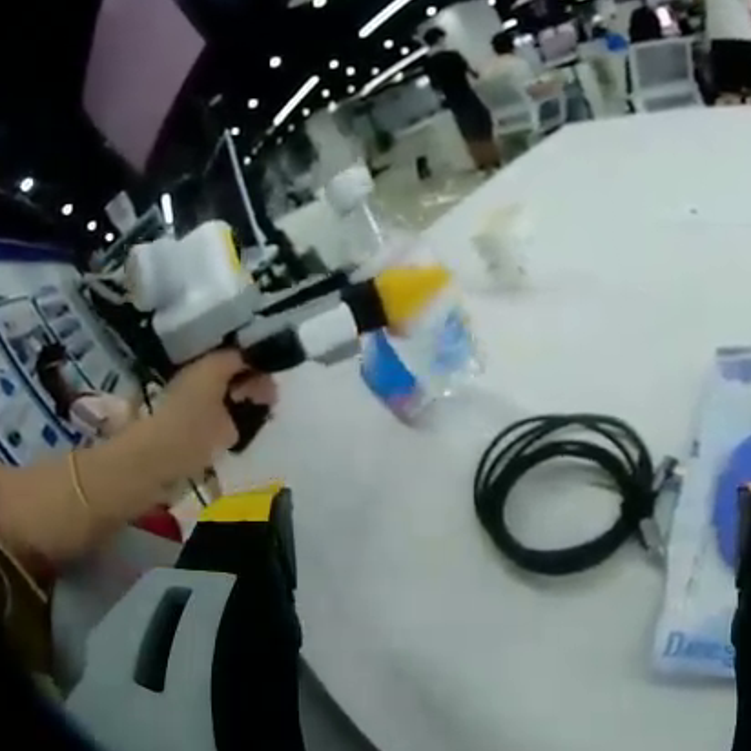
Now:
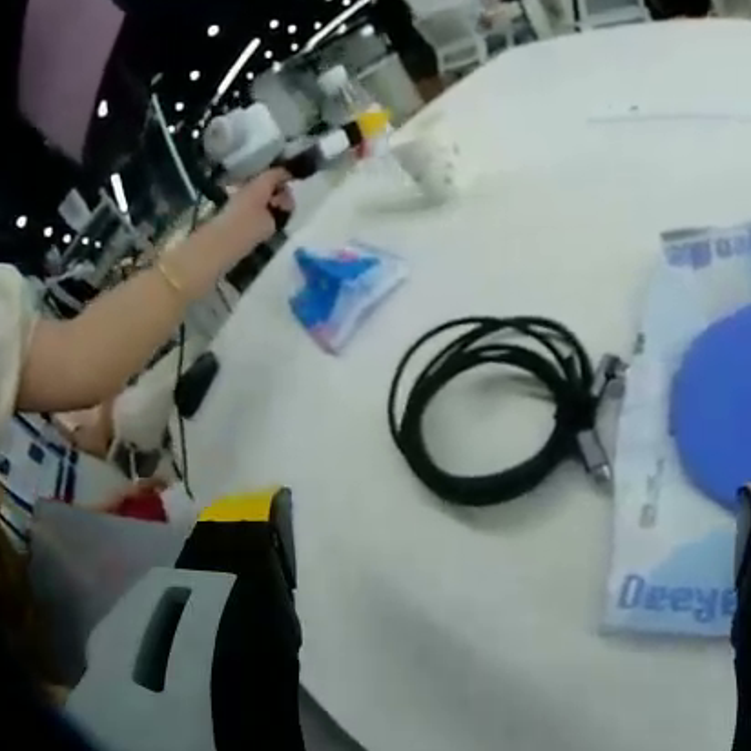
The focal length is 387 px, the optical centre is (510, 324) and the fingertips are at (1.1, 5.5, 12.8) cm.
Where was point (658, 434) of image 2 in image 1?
[704, 523]
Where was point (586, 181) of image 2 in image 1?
[649, 288]
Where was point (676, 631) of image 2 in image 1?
[709, 674]
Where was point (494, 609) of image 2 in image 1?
[558, 659]
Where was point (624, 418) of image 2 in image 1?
[678, 509]
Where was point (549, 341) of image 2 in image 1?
[619, 441]
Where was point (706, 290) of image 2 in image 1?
out of view
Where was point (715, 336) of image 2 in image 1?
out of view
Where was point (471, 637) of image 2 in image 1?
[533, 679]
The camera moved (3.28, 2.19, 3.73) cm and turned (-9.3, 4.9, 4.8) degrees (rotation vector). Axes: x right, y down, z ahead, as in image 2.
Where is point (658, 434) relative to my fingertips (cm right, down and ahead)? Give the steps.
In image 1: (704, 523)
Lens distortion: too large to triangulate
Depth ~ 15.8 cm
Right of the camera ~ 6.6 cm
Down from the camera ~ 4.9 cm
From the fingertips = (right, down, depth) - fingertips = (6.6, 4.9, 15.8) - (1.1, 5.5, 12.8) = (5.5, -0.6, 3.0) cm
Between the fingers? no
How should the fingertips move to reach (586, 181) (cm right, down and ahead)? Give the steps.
In image 1: (649, 288)
Lens distortion: too large to triangulate
Depth ~ 31.4 cm
Right of the camera ~ 6.5 cm
Down from the camera ~ -12.4 cm
From the fingertips = (right, down, depth) - fingertips = (6.5, -12.4, 31.4) - (1.1, 5.5, 12.8) = (5.4, -17.9, 18.6) cm
Between the fingers? no
